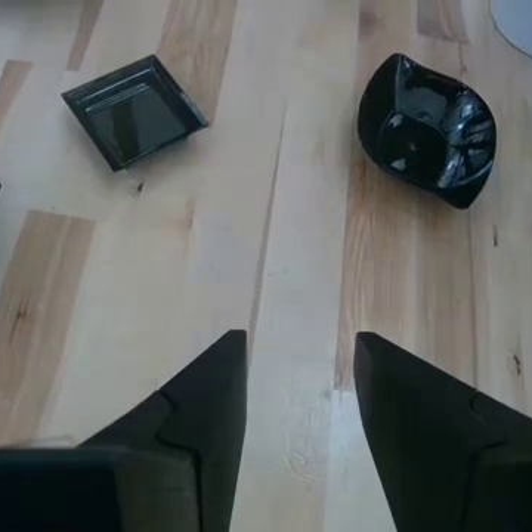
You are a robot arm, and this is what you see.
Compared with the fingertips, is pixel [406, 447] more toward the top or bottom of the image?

Bottom

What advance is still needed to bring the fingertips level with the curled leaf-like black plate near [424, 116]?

21.5 centimeters

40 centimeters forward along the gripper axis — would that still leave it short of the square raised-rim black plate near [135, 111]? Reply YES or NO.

NO

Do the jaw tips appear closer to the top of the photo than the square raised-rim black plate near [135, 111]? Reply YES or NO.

NO

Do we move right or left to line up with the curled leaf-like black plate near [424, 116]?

Right

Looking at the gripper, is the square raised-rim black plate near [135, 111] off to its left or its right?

Left

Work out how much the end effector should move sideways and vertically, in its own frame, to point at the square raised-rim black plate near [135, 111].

Left by 8.4 centimeters, then up by 4.5 centimeters

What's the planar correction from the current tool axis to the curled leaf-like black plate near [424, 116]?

Right by 9.3 centimeters, then up by 4.2 centimeters

